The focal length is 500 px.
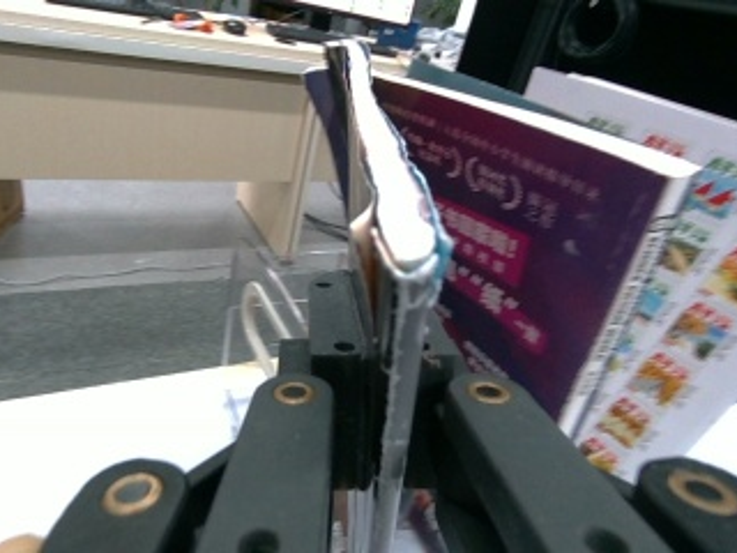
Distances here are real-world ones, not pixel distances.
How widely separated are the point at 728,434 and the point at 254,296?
47.4 cm

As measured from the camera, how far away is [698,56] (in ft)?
3.833

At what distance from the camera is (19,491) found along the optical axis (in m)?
0.276

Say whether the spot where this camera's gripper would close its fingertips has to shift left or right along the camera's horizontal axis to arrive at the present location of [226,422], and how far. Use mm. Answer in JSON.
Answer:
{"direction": "left", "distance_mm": 103}

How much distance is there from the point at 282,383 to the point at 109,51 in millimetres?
1391

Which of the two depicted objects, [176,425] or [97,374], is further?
[97,374]

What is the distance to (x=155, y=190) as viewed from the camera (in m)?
2.120

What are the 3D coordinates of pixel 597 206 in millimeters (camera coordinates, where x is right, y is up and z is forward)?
(68, 21, 156)

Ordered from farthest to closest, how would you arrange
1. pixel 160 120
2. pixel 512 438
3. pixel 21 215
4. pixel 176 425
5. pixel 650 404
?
pixel 21 215
pixel 160 120
pixel 176 425
pixel 650 404
pixel 512 438

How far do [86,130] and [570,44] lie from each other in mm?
1266

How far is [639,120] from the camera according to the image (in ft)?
0.996

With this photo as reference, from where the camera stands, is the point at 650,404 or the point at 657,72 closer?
the point at 650,404

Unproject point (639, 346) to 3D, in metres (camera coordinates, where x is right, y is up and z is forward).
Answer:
(0.165, -0.043, 0.323)

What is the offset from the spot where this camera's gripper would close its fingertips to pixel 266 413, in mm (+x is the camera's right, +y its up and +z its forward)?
(-12, -11, -48)

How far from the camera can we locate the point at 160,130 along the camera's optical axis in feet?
4.441

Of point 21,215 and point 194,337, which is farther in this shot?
point 21,215

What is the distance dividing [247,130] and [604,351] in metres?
1.467

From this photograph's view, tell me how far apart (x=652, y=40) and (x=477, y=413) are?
1.440 metres

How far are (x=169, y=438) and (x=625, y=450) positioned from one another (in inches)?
11.87

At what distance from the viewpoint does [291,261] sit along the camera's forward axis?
1.880 m

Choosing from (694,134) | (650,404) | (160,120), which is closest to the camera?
(694,134)

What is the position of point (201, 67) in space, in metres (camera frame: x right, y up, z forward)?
(-0.455, 0.566, 1.314)

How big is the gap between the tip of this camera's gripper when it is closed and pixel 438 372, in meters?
0.037

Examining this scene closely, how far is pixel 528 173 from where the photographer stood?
0.177 m

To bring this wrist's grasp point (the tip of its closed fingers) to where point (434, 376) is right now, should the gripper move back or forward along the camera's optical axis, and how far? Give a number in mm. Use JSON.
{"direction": "back", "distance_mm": 34}

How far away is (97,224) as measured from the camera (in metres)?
1.769

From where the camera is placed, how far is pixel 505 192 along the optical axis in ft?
0.626
